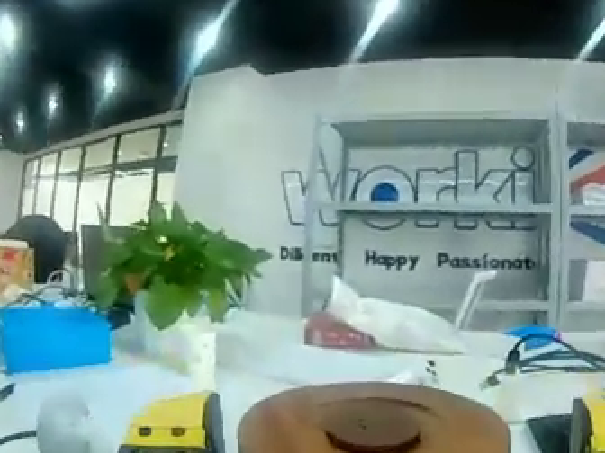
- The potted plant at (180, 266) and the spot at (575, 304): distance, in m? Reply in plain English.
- They're about 2.01 meters apart.
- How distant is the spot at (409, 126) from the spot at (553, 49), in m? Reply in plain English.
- They're about 1.44 meters apart.
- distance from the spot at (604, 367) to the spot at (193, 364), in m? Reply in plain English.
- Roughly 0.64 meters.
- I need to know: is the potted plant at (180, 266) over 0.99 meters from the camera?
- nope
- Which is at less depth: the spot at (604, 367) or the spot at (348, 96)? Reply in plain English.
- The spot at (604, 367) is nearer the lens.
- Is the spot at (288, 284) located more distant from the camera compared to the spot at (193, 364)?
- yep
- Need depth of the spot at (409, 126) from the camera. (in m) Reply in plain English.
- It's roughly 2.42 meters from the lens.
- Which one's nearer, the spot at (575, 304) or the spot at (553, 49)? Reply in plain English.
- The spot at (575, 304) is closest.
